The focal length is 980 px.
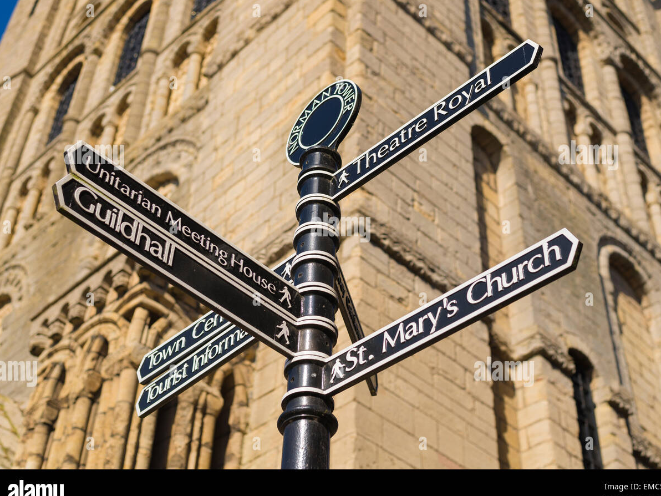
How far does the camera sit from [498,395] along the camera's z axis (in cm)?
1029

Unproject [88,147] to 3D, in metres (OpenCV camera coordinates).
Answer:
(-0.92, -0.38, 3.72)

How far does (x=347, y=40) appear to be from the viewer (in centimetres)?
1149

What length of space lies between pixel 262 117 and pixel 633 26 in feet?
46.2

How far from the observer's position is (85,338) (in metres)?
9.96

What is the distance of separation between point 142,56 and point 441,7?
21.8ft

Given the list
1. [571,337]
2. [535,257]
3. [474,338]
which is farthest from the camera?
[571,337]

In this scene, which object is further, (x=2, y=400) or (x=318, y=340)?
(x=2, y=400)

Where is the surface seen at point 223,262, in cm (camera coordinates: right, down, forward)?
(-43, 6, 393)

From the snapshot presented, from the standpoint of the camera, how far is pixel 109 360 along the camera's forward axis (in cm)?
930

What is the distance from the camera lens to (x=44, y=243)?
15.9 m

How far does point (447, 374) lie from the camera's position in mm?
8983

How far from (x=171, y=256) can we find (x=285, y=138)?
7.06 metres

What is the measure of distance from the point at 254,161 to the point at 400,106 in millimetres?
1761

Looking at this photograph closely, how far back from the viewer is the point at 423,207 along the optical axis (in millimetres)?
10313

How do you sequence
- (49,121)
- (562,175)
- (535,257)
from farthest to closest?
(49,121)
(562,175)
(535,257)

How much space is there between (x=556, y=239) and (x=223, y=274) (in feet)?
4.21

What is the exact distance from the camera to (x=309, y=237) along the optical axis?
164 inches

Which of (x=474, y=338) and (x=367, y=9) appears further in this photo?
(x=367, y=9)

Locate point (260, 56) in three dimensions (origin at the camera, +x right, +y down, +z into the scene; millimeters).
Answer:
(-907, -2479, 12695)

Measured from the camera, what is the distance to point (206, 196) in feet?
38.4

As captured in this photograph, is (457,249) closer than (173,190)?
Yes

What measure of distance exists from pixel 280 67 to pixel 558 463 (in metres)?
5.65
